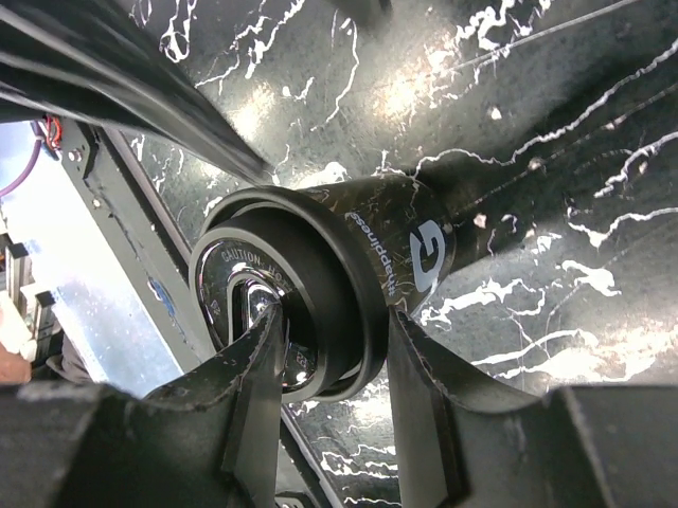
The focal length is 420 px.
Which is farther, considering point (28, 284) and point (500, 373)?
point (28, 284)

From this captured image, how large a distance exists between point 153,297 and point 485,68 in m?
0.423

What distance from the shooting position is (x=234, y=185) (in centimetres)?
31.0

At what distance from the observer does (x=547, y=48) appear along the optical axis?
15.7 cm

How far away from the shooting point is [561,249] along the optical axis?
18.0 centimetres

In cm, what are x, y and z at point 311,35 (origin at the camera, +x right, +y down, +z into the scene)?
(-1.7, -12.0, 22.1)

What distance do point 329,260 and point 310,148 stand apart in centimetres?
13.4

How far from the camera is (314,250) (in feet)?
0.441

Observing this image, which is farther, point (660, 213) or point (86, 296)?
point (86, 296)

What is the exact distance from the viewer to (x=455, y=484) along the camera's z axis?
6.2 centimetres

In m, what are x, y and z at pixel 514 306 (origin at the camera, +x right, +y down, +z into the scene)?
(0.084, 0.024, 0.204)

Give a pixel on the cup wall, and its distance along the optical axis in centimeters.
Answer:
(397, 243), 15.9 centimeters

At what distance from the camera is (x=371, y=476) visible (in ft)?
1.096

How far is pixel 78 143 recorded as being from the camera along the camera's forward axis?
436 millimetres

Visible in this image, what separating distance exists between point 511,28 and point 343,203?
9.7 centimetres

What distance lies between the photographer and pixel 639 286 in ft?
0.546

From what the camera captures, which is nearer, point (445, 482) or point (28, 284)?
point (445, 482)

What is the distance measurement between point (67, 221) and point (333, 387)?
56.8 cm
